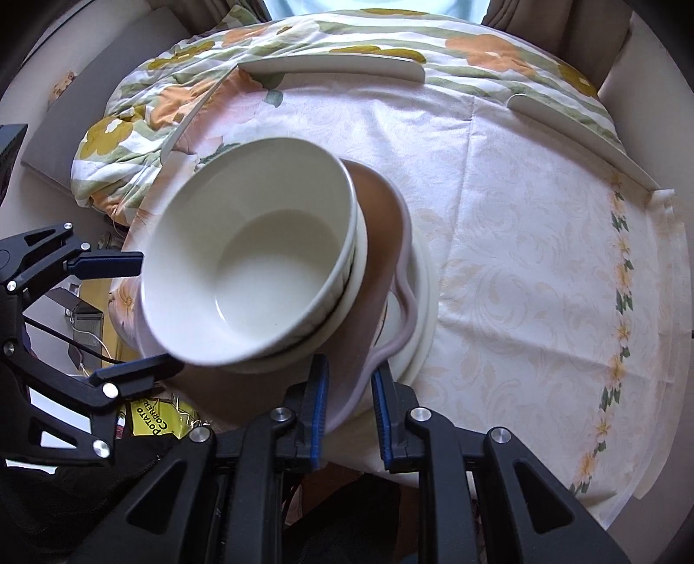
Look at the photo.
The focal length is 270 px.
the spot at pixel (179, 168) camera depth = 25 cm
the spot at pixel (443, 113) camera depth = 22 cm
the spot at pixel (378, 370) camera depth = 10 cm
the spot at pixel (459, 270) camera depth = 18 cm
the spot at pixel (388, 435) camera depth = 7 cm
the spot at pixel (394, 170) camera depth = 21 cm
